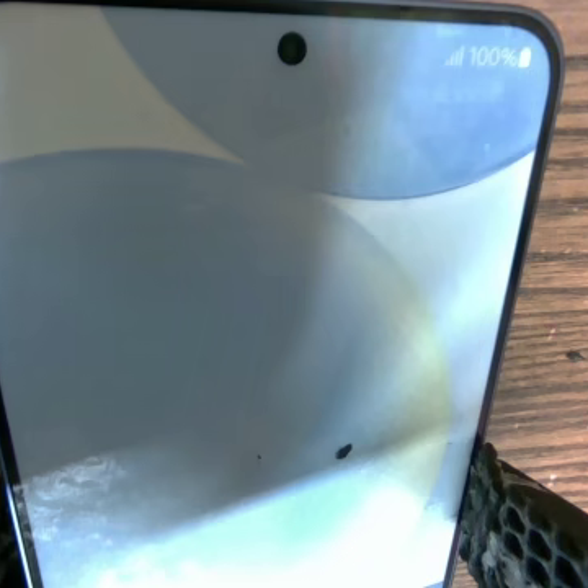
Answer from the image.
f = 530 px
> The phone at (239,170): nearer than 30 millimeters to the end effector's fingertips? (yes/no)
no
